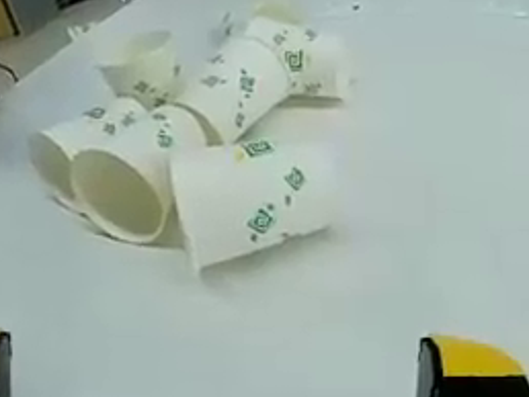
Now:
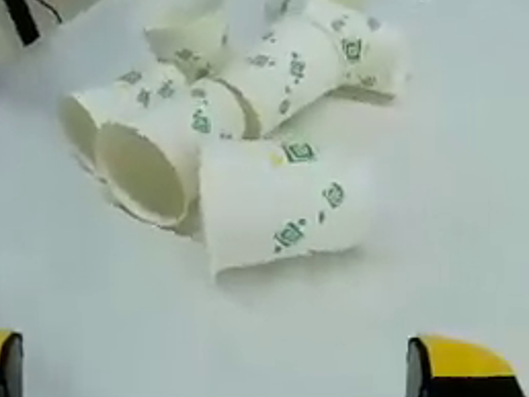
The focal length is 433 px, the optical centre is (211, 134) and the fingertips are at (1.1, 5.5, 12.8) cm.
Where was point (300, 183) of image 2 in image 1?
[263, 173]
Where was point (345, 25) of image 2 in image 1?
[286, 39]
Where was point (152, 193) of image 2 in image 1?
[130, 214]
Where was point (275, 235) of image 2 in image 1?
[249, 223]
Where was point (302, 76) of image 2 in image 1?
[252, 91]
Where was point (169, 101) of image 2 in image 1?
[133, 127]
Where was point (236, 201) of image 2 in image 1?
[208, 199]
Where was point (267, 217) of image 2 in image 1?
[239, 210]
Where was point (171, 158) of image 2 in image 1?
[143, 173]
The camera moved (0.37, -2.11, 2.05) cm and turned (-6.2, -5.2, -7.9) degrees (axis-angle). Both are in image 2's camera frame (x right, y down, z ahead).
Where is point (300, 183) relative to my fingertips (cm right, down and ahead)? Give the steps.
Match in image 1: (263, 173)
Lens distortion: small
Corrected for the turn = (263, 173) rotated by (6.2, 5.2, 7.9) degrees = (300, 136)
Disparity in y = 136 - 183 = -47 px
Pixels from centre = 136 - 134 = 2 px
Depth = (focal length · move down - pixels from centre · move ahead) / disparity = (433 · (-2.11) - 2 · 2.05) / (-47) = (-913.63 - 4.1) / (-47) = -917.73 / (-47) = 19.5 cm
Right of the camera = (x - centre x) · depth / focal length = (300 - 211) · 19.5 / 433 = 4.0 cm
Down from the camera = (y - centre y) · depth / focal length = (183 - 134) · 19.5 / 433 = 2.2 cm
From the fingertips = (right, down, depth) - fingertips = (4.0, 2.2, 19.5) - (1.1, 5.5, 12.8) = (2.9, -3.3, 6.7) cm
Would the fingertips close on that exact spot? no
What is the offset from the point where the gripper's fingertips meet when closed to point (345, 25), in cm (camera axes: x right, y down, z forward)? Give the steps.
Match in image 1: (286, 39)
Lens distortion: too large to triangulate
Depth ≈ 31.3 cm
Right of the camera ≈ 10.3 cm
Down from the camera ≈ -8.3 cm
From the fingertips = (right, down, depth) - fingertips = (10.3, -8.3, 31.3) - (1.1, 5.5, 12.8) = (9.2, -13.8, 18.5) cm
Would the fingertips close on that exact spot? no
